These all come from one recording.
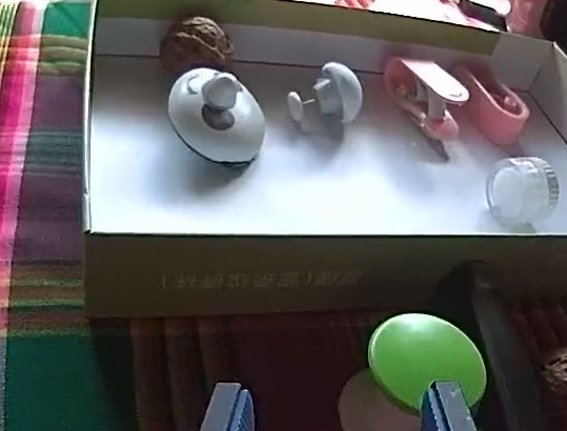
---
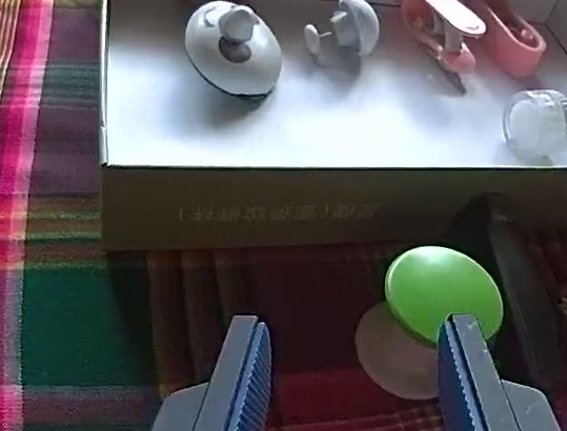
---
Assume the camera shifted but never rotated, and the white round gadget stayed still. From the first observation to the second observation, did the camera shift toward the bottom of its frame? Yes.
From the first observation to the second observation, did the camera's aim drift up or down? Down.
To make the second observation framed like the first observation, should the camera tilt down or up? Up.
